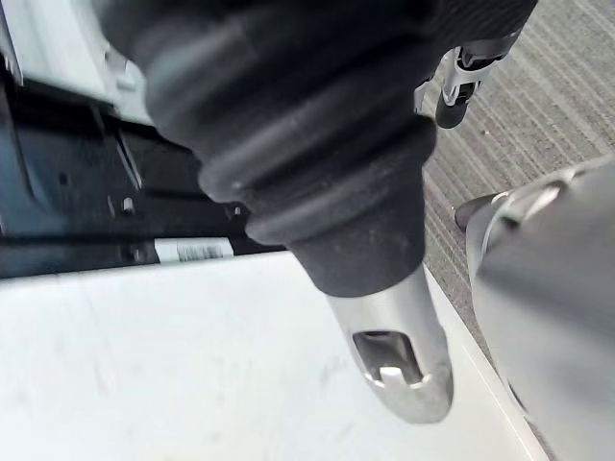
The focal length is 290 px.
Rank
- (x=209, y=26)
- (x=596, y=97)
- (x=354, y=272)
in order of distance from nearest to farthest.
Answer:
(x=209, y=26)
(x=354, y=272)
(x=596, y=97)

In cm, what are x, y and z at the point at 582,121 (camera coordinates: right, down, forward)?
(57.8, -24.7, 58.1)

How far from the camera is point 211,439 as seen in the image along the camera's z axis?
0.204 metres

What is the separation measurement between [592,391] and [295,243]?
0.382ft

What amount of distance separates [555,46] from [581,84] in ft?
0.333

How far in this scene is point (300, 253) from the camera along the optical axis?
0.221 feet

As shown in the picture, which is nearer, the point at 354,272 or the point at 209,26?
the point at 209,26

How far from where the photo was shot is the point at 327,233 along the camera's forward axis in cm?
6.1

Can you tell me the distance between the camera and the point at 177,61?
1.77 inches

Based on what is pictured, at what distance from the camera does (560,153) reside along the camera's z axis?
59.7 centimetres

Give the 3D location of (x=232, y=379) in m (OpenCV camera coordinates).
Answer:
(-0.056, 0.114, 0.241)

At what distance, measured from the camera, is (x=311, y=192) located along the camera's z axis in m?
0.059

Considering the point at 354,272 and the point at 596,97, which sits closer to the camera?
the point at 354,272

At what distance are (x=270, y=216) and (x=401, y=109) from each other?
0.110 ft

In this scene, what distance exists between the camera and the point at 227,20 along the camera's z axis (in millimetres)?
44

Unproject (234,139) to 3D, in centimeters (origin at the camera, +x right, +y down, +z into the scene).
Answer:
(-1.3, -2.0, 5.7)

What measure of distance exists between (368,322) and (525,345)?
105mm

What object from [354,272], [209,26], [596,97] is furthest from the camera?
[596,97]

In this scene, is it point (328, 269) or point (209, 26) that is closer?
point (209, 26)

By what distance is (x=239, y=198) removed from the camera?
6.4 cm

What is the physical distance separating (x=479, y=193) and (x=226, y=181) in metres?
0.736

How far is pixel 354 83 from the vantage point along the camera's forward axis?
0.053 meters
